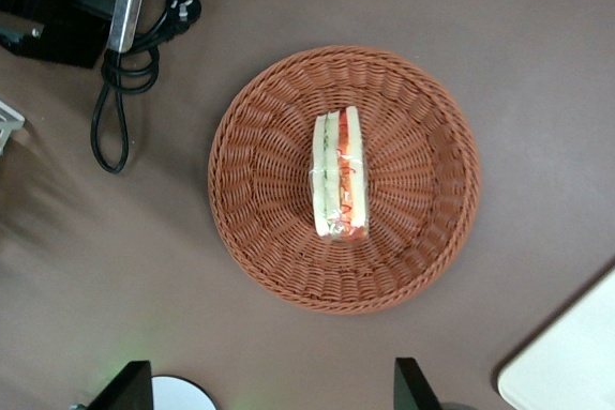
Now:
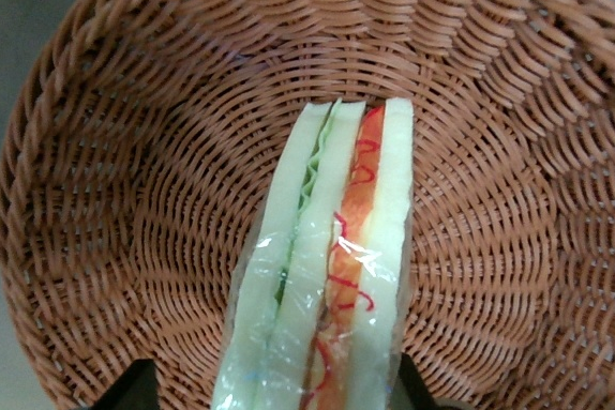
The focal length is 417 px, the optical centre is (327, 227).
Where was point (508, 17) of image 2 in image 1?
[379, 71]
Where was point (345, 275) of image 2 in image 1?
[344, 165]
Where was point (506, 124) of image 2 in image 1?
[396, 106]
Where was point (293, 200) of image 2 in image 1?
[321, 149]
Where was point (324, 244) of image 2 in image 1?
[335, 159]
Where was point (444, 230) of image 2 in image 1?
[383, 154]
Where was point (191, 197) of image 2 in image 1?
[276, 166]
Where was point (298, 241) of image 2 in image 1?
[327, 160]
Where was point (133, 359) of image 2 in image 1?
[264, 245]
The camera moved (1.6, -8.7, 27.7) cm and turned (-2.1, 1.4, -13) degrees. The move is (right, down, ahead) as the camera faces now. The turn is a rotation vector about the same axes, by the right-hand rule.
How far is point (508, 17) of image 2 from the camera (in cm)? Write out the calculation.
Match in image 1: (379, 71)
Lens distortion: small
Corrected for the turn = (379, 71) rotated by (2.1, -1.4, 13) degrees = (405, 69)
Parallax in x = 405 − 508 = -103 px
Pixels from centre = 405 − 327 = 78 px
Depth = (focal length × move right − pixels from centre × move ahead) ÷ parallax = (417 × 1.6 − 78 × 27.7) ÷ (-103) = (667.2 − 2160.6) ÷ (-103) = -1493.4 ÷ (-103) = 14.5 cm
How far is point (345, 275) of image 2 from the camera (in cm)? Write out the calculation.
Match in image 1: (344, 165)
Lens distortion: small
Corrected for the turn = (344, 165) rotated by (2.1, -1.4, 13) degrees = (349, 154)
Parallax in y = 154 − 275 = -121 px
Pixels from centre = 154 − 227 = -73 px
Depth = (focal length × move down − pixels from centre × move ahead) ÷ parallax = (417 × (-8.7) − (-73) × 27.7) ÷ (-121) = (-3627.9 − (-2022.1)) ÷ (-121) = -1605.8 ÷ (-121) = 13.3 cm
